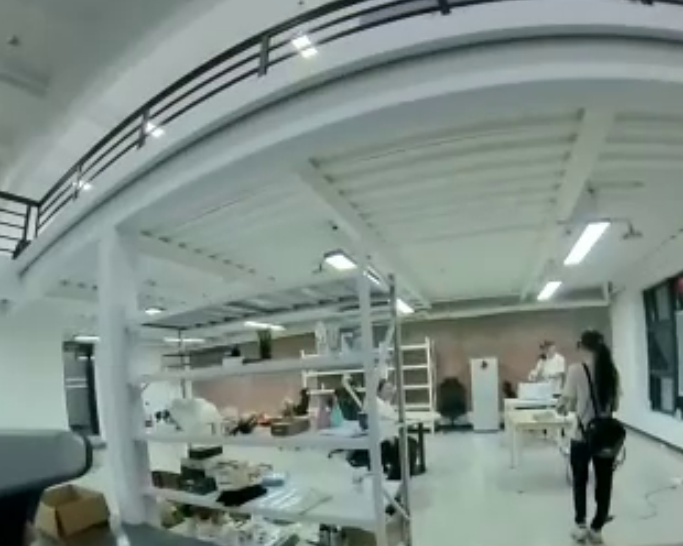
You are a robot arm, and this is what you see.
Tell me the distance from the viewpoint to the person at (591, 437).
(A) 1.70m
(B) 0.41m
(C) 0.83m
A
Which is nearer to the camera, would you say: pixel (565, 518) or pixel (170, 256)?
(A) pixel (170, 256)
(B) pixel (565, 518)
B
Quick one: pixel (468, 335) or pixel (410, 159), which is farther out from the camera?
(A) pixel (410, 159)
(B) pixel (468, 335)
B
What's the camera depth reading for pixel (347, 304)?
(A) 4.64m
(B) 3.26m
(C) 2.29m
(D) 6.62m
C
Checking: how far is pixel (463, 452) from my camera right now?
(A) 19.70m
(B) 11.91m
(C) 4.36m
(D) 7.20m
C
Is pixel (265, 439) in excess of 2.9m from the lens?
(A) Yes
(B) No
B
